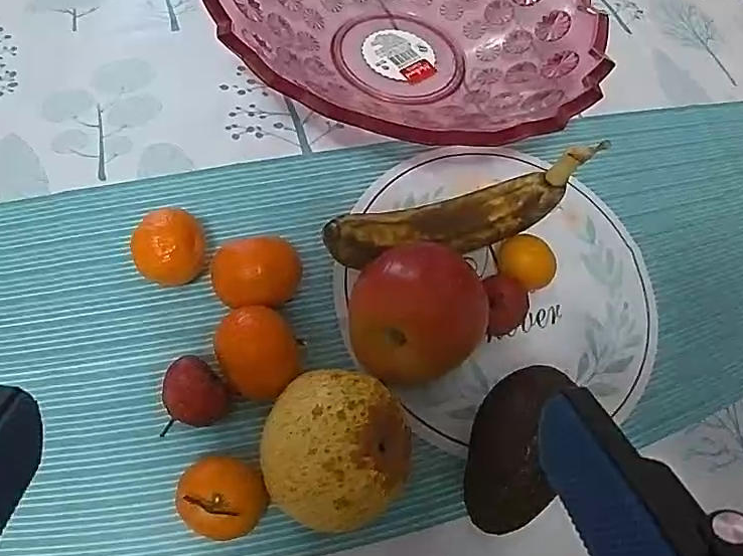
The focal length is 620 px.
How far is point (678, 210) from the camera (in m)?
0.38
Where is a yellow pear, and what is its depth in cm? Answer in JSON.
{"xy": [336, 450], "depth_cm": 23.4}
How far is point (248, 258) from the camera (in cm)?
30.2
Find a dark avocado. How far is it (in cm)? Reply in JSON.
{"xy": [510, 466], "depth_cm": 24.6}
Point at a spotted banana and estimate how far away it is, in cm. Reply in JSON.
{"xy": [455, 214], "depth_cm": 32.6}
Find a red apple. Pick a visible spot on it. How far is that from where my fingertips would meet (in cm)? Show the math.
Where the fingertips would meet: pixel (282, 382), depth ≈ 13.1 cm
Red apple: pixel (417, 310), depth ≈ 27.0 cm
Ahead = object depth − fingertip depth = 27.0 − 13.1 = 13.9 cm
Right of the fingertips ≈ 6.0 cm
Down from the fingertips ≈ 0.5 cm
Distance = √(ahead² + right² + down²) = √(13.9² + 6.0² + 0.5²) = 15.1 cm
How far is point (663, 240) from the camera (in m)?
0.36
